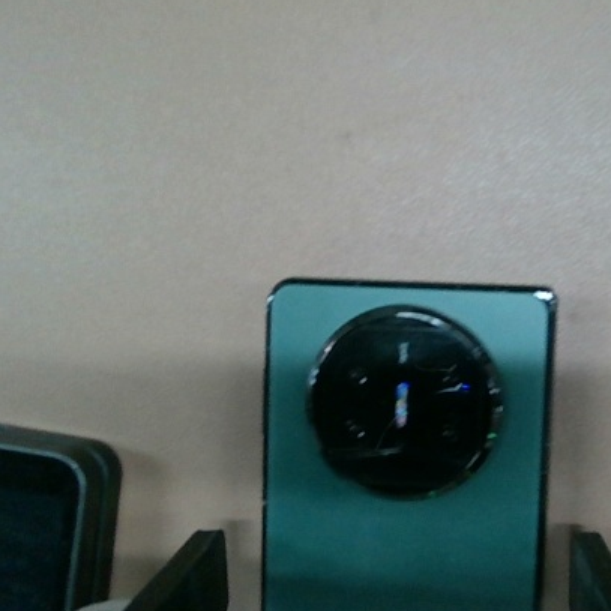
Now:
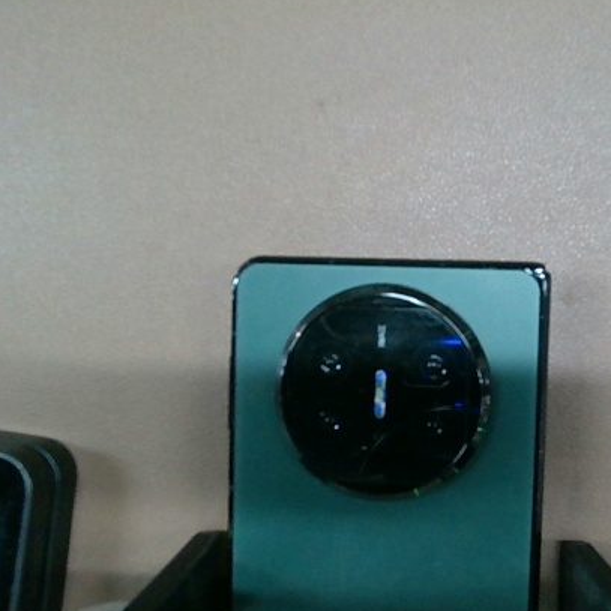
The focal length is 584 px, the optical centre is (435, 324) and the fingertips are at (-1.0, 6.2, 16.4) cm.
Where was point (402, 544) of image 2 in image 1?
[419, 539]
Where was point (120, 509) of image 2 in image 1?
[161, 504]
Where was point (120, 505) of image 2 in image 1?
[161, 500]
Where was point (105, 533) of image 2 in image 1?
[148, 525]
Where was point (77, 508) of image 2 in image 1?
[122, 502]
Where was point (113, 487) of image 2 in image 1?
[155, 484]
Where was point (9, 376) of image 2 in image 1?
[60, 383]
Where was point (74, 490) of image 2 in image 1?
[119, 486]
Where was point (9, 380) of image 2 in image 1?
[60, 387]
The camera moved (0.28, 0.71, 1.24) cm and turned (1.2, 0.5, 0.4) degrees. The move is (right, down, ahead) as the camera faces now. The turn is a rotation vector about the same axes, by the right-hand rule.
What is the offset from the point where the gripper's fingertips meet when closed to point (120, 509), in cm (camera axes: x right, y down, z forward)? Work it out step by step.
In image 1: (161, 504)
Lens distortion: small
Corrected for the turn = (161, 504) rotated by (-1.2, -0.5, -0.4) degrees = (154, 520)
Shift in x = 154 - 120 = 34 px
Pixels from centre = 154 - 435 = -281 px
Depth = (focal length × move right - pixels from centre × move ahead) / shift = (584 × 0.28 - (-281) × 1.24) / 34 = (163.52 - (-348.44)) / 34 = 511.96 / 34 = 15.1 cm
Right of the camera = (x - centre x) × depth / focal length = (120 - 435) × 15.1 / 584 = -8.1 cm
Down from the camera = (y - centre y) × depth / focal length = (509 - 324) × 15.1 / 584 = 4.8 cm
From the fingertips = (right, down, depth) - fingertips = (-8.1, 4.8, 15.1) - (-1.0, 6.2, 16.4) = (-7.1, -1.4, -1.3) cm
Would closing now pinch that exact spot? no
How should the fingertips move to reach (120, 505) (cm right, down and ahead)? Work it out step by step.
In image 1: (161, 500)
Lens distortion: small
Corrected for the turn = (161, 500) rotated by (-1.2, -0.5, -0.4) degrees = (154, 516)
Shift in x = 154 - 120 = 34 px
Pixels from centre = 154 - 435 = -281 px
Depth = (focal length × move right - pixels from centre × move ahead) / shift = (584 × 0.28 - (-281) × 1.24) / 34 = (163.52 - (-348.44)) / 34 = 511.96 / 34 = 15.1 cm
Right of the camera = (x - centre x) × depth / focal length = (120 - 435) × 15.1 / 584 = -8.1 cm
Down from the camera = (y - centre y) × depth / focal length = (505 - 324) × 15.1 / 584 = 4.7 cm
From the fingertips = (right, down, depth) - fingertips = (-8.1, 4.7, 15.1) - (-1.0, 6.2, 16.4) = (-7.1, -1.5, -1.3) cm
Would closing now pinch that exact spot? no
